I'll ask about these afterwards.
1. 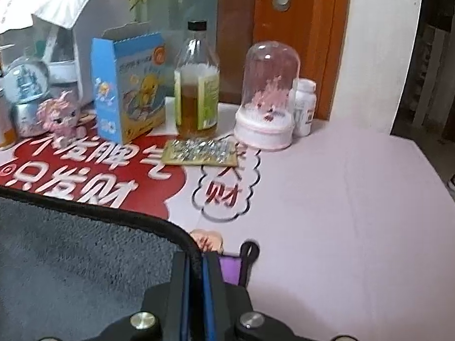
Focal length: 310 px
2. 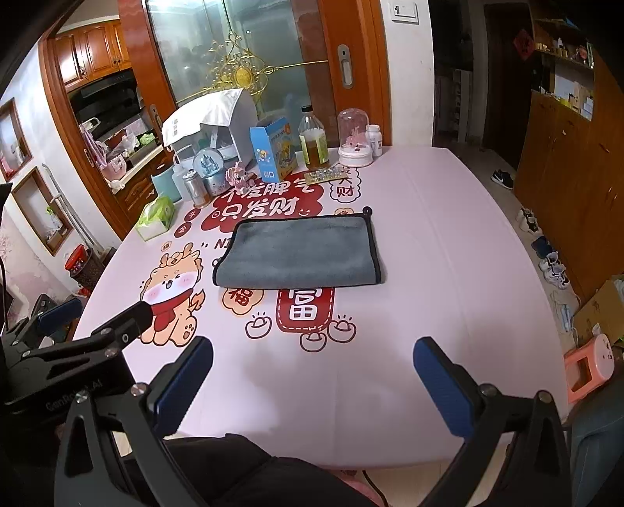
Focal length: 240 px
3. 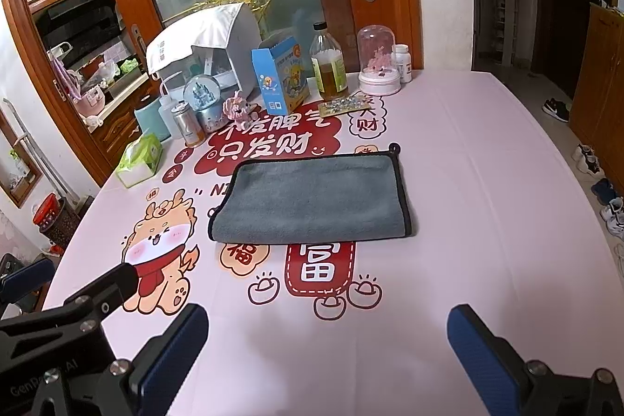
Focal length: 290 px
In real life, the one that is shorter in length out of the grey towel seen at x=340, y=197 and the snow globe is the snow globe.
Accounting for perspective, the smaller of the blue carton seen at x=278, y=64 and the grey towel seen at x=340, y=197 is the blue carton.
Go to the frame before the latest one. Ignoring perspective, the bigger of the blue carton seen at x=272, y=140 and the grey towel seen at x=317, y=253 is the grey towel.
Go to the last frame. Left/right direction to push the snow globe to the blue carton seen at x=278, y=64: left.
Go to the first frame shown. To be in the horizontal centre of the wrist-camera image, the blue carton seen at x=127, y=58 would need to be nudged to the right.
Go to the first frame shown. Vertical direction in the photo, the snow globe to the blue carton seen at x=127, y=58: up.
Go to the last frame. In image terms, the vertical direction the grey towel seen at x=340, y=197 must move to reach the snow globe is up.
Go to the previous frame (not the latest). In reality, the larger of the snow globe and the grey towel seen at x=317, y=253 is the grey towel.
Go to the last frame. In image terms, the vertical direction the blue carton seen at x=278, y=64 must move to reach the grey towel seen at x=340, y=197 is down.
